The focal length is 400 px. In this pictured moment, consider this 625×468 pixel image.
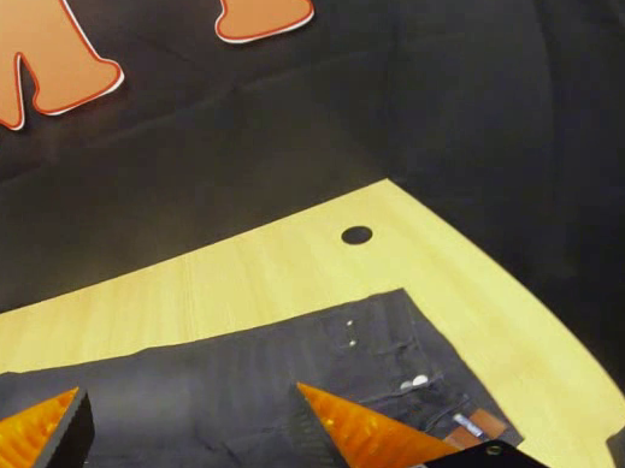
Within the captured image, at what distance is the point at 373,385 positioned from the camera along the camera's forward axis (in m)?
0.40

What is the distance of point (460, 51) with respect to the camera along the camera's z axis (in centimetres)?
64.8

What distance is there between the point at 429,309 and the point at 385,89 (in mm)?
435

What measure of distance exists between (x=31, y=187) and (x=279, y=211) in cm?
46.2

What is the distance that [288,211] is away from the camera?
75.4 cm

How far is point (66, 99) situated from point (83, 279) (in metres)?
0.42

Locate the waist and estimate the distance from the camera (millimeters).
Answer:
(416, 359), 418 millimeters

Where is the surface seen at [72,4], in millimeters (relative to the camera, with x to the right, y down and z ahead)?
(-292, -366, 361)

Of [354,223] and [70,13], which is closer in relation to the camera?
[70,13]

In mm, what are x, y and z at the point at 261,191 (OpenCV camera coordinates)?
(-91, -87, 700)

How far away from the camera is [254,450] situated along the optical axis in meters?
0.34

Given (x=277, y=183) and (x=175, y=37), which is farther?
(x=277, y=183)

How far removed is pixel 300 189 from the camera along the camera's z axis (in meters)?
0.73

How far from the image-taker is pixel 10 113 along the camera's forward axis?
0.41 m

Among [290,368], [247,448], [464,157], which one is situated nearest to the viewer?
[247,448]

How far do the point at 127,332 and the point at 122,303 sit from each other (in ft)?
0.31

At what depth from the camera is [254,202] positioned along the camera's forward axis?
0.71 m

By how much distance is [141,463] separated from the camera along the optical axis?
326mm
